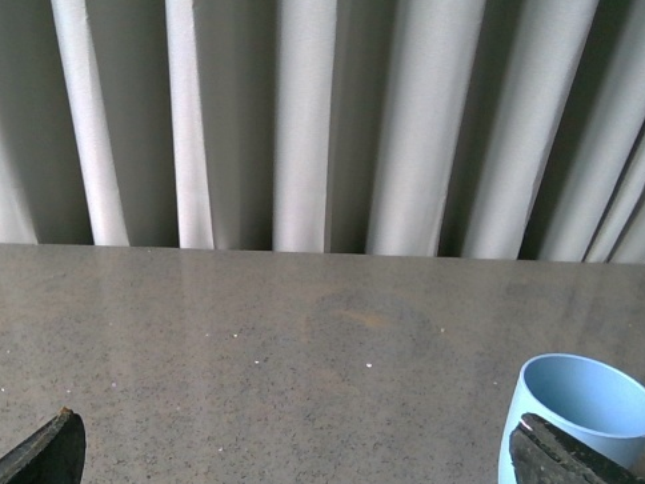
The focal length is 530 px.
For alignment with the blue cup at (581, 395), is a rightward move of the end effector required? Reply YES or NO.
YES.
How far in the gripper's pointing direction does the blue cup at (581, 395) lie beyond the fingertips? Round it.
~21 centimetres.
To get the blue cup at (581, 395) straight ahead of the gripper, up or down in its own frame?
Down.
